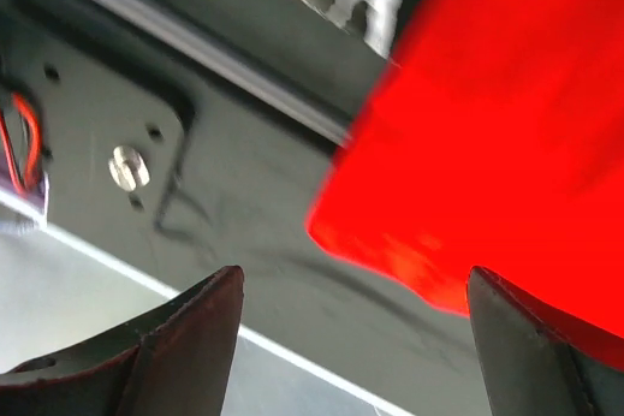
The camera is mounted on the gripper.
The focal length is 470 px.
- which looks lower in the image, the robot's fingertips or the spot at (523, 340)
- the spot at (523, 340)
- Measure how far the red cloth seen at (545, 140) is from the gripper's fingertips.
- 7 centimetres
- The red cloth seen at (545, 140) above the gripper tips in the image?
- yes
